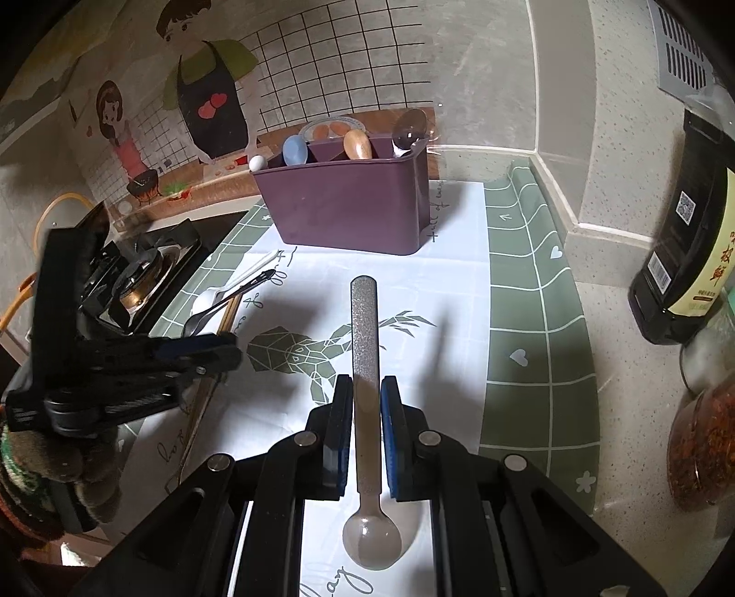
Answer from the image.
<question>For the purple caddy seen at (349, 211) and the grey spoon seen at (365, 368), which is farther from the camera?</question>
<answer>the purple caddy</answer>
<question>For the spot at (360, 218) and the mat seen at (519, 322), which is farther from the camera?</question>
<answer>the spot at (360, 218)</answer>
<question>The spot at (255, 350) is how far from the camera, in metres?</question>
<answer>0.245 m</answer>
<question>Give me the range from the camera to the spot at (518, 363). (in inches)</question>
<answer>7.3 in</answer>
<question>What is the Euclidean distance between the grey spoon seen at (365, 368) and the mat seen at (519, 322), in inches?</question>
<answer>6.0 in</answer>
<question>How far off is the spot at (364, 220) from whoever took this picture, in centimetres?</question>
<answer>26.9 cm</answer>
